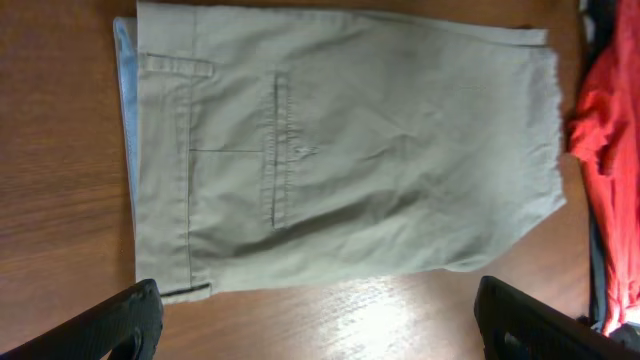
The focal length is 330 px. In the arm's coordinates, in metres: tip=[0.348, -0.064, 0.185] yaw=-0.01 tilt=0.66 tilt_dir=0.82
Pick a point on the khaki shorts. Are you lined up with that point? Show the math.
Khaki shorts: pixel (350, 130)
Spot straight below the gripper: (209, 223)
Error right in the picture ≈ 0.141 m
Error up in the picture ≈ 0.090 m
Picture right, in the arm's axes = (cos(yaw), sin(yaw)) = (cos(-0.01), sin(-0.01)) = (1.000, -0.010)
Picture up, in the arm's axes = (-sin(yaw), cos(yaw)) = (0.010, 1.000)
Move = error right × picture right + error up × picture up = 0.141 × (1.000, -0.010) + 0.090 × (0.010, 1.000) = (0.142, 0.089) m
New position = tip + move = (0.348, -0.064) + (0.142, 0.089) = (0.490, 0.025) m
Distance to move = √(0.142² + 0.089²) = 0.168 m
Lined up (within 0.02 m)? 0.168 ≥ 0.02, so no
